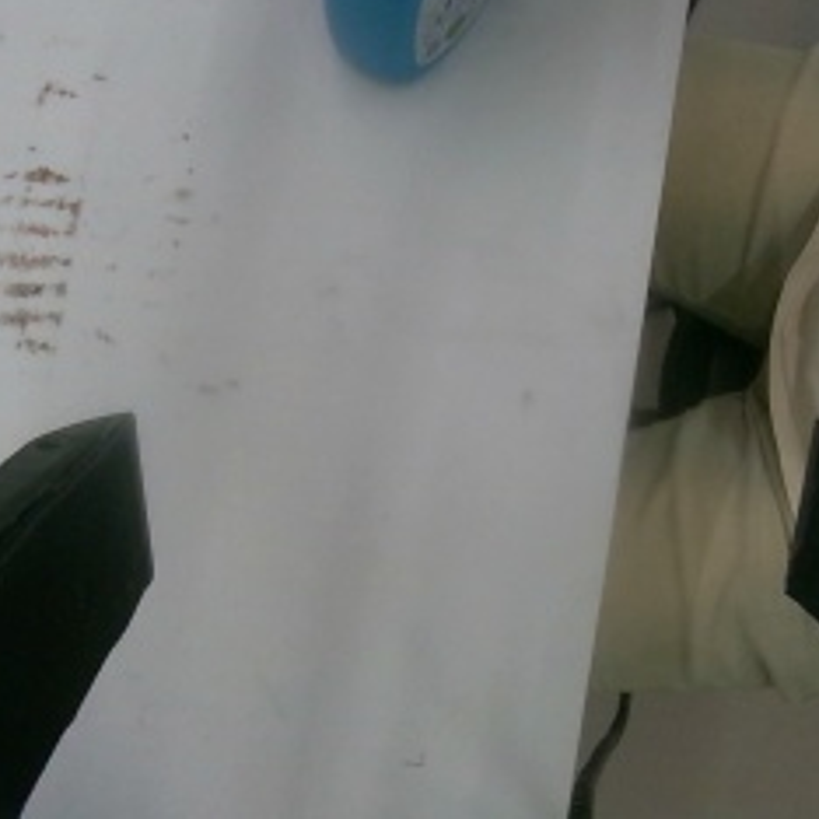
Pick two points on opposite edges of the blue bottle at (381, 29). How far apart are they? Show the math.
Physical span ~ 4.9 cm
Endpoints: (330, 29), (463, 29)
Span in the image = 463 - 330 = 133 px
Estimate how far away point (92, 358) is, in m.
0.293
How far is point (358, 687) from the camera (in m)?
0.291
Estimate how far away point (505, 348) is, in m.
0.295
